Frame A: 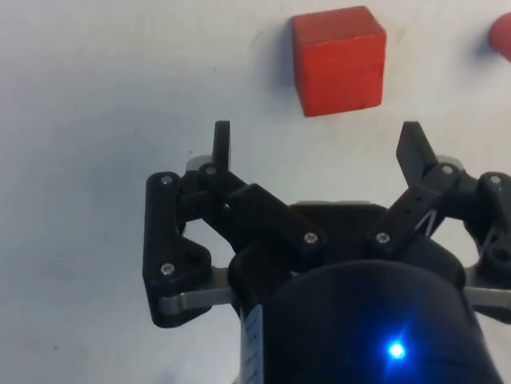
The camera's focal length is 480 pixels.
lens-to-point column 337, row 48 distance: 11 inches
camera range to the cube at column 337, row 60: 12 inches
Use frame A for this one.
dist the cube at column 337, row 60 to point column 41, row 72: 8 inches
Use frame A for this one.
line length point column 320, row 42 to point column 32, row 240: 12 inches
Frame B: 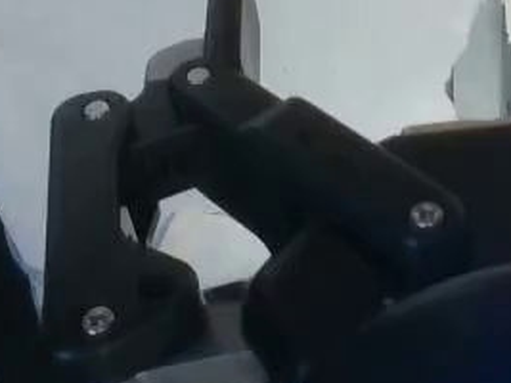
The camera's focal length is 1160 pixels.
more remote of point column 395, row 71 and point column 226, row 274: point column 226, row 274
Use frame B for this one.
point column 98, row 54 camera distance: 30 inches
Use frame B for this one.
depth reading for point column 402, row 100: 31 inches
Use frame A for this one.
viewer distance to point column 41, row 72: 13 inches
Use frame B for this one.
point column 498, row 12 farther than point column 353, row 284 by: 22 inches
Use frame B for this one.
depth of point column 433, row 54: 29 inches
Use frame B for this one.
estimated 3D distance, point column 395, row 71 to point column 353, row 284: 25 inches
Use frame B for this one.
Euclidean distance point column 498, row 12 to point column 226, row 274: 13 inches
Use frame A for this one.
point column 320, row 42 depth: 11 inches
